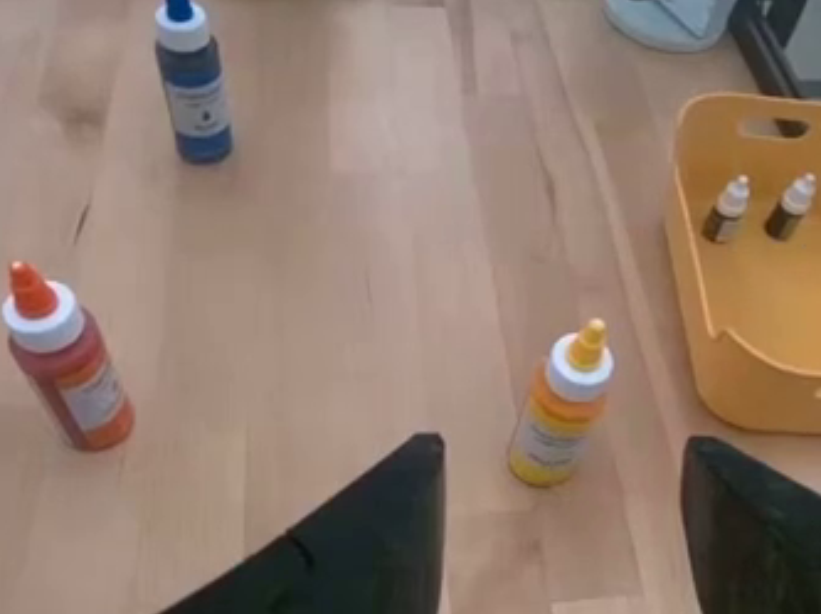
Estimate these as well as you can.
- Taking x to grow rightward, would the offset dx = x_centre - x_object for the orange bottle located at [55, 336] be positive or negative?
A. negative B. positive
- B
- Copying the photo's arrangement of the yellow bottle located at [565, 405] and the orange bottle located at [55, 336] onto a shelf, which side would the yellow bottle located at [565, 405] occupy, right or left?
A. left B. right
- B
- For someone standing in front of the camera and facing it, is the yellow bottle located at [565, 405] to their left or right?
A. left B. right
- A
